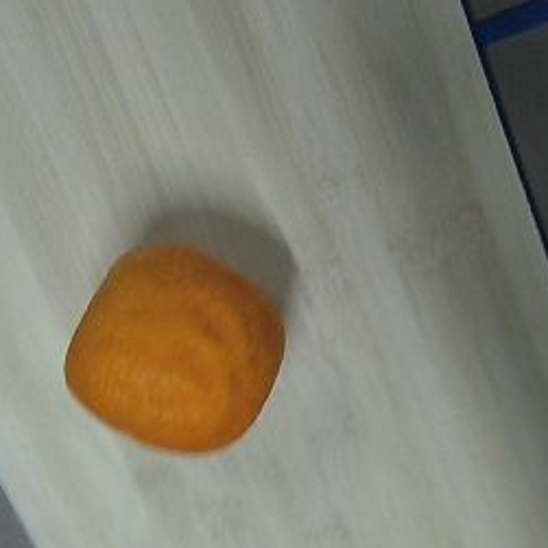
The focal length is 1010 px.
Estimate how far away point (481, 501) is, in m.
0.40
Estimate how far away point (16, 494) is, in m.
0.40
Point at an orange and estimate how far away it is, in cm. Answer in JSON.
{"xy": [177, 346], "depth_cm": 31.4}
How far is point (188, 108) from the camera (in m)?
0.35
